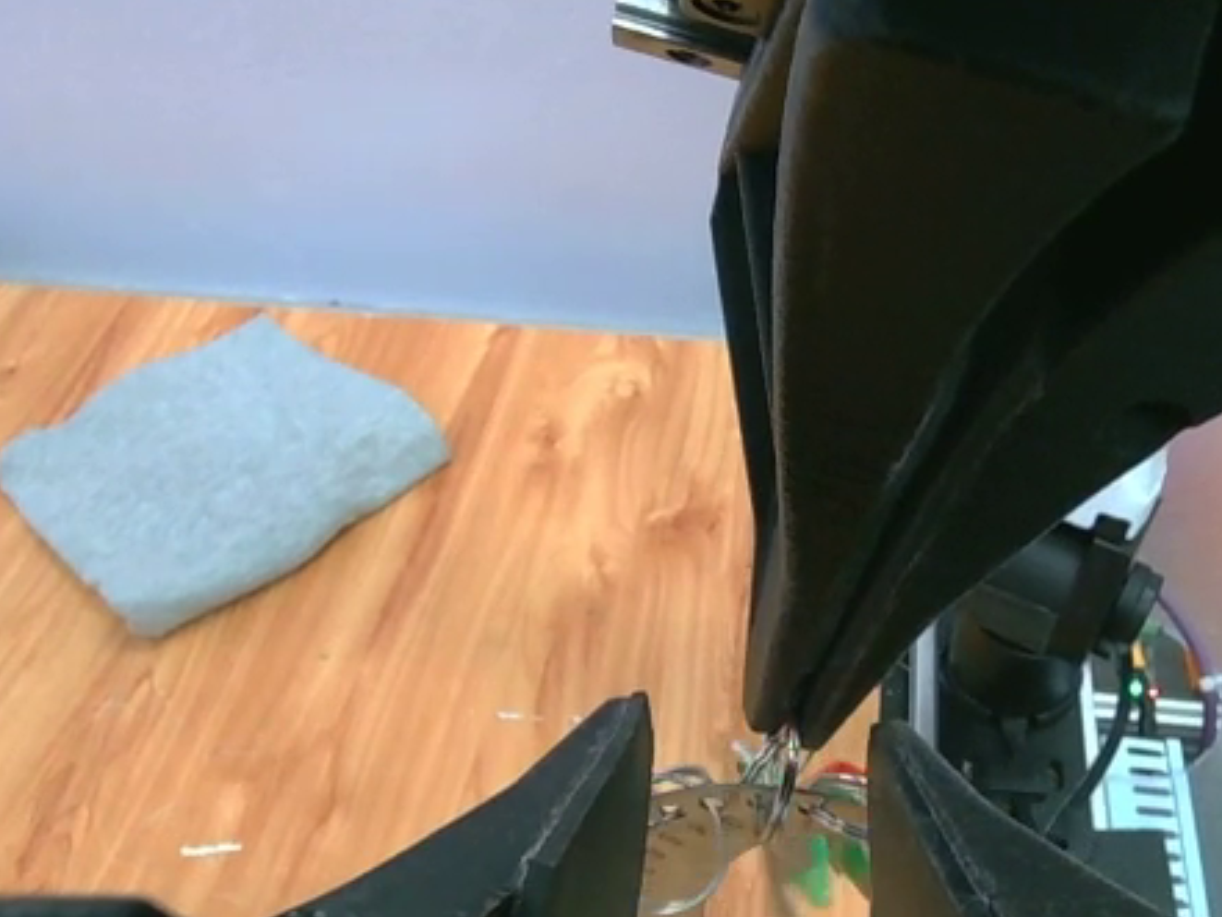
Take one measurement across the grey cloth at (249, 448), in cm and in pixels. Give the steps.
Real span ~ 18.9 cm
Endpoints: (62, 556), (372, 378)
Apparent span = sqrt((372 - 62)**2 + (556 - 378)**2) = 357 px
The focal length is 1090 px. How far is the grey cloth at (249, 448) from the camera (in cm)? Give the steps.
Distance = focal length * real span / apparent span = 1090 * 18.9 / 357 = 57.7 cm
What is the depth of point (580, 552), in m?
0.590
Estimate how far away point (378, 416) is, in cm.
61.4
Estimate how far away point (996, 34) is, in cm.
5.7
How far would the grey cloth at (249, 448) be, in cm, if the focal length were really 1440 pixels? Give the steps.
Distance = focal length * real span / apparent span = 1440 * 18.9 / 357 = 76.2 cm
